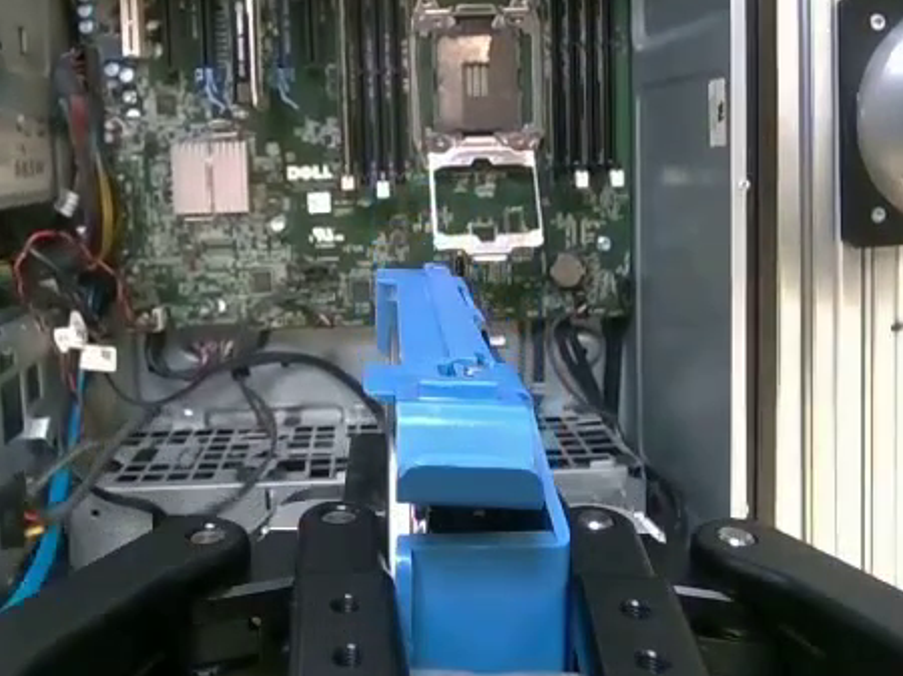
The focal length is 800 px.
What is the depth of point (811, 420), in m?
0.523
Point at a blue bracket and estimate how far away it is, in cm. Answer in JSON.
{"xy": [482, 594], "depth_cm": 10.2}
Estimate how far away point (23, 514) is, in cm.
37.6
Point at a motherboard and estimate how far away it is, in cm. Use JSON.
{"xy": [352, 33], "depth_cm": 46.9}
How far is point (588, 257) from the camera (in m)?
0.488
